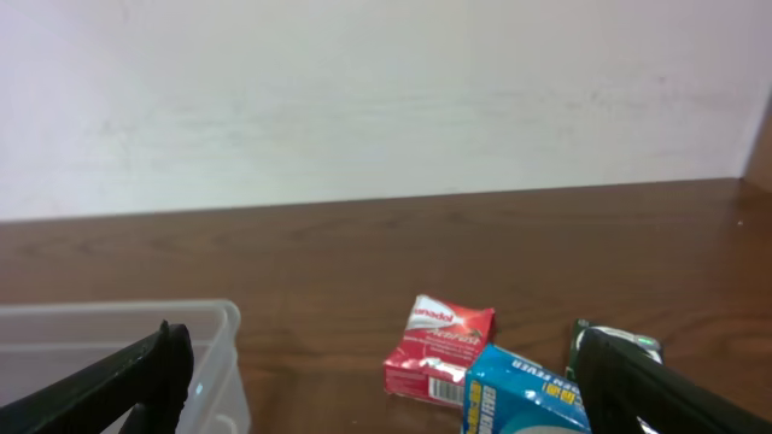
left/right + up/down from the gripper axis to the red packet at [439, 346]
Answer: Right by 4.2 cm / down by 14.0 cm.
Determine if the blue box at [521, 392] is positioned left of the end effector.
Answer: No.
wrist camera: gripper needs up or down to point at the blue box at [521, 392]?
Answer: Down.
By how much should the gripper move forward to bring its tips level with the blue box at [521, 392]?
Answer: Approx. 5.6 cm.
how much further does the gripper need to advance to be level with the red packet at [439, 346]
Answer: Approx. 15.4 cm.
